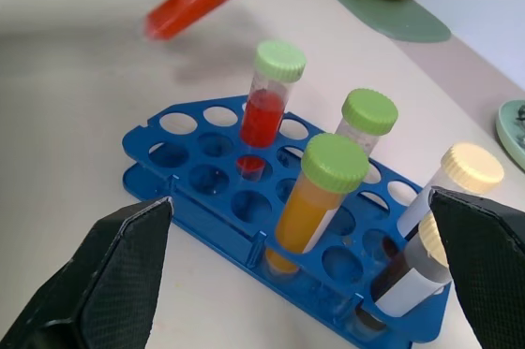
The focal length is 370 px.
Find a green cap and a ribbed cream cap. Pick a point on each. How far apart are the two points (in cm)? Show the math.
Green cap: at (335, 164), depth ≈ 18.8 cm
Ribbed cream cap: at (468, 164), depth ≈ 21.5 cm
Difference in the image plane ≈ 8.3 cm
Depth difference = 21.5 − 18.8 = 2.7 cm
Distance = √(difference in the image plane² + depth difference²) = √(8.3² + 2.7²) = 8.7 cm
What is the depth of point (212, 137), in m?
0.286
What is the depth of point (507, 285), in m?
0.069
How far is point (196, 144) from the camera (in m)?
0.272
